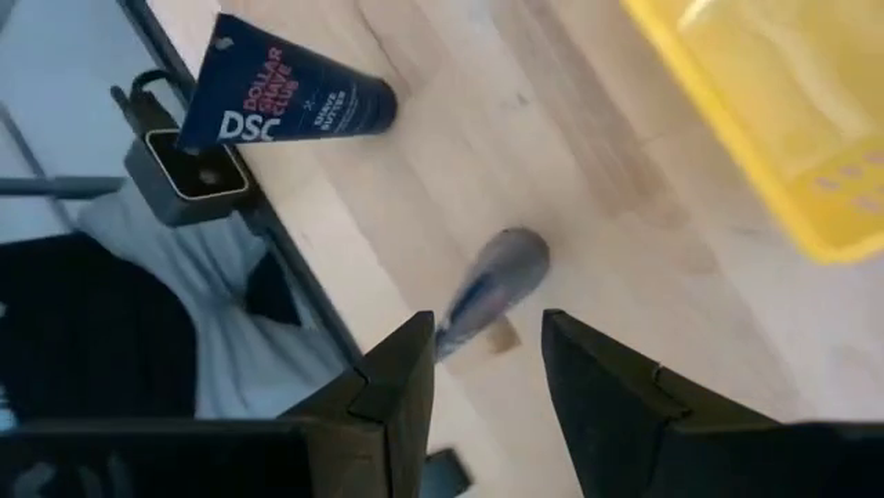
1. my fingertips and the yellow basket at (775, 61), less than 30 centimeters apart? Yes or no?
Yes.
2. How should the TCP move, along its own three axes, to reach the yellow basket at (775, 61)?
Right: 10.7 centimeters, up: 6.4 centimeters, forward: 7.7 centimeters.
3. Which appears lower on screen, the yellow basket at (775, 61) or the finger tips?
The finger tips.
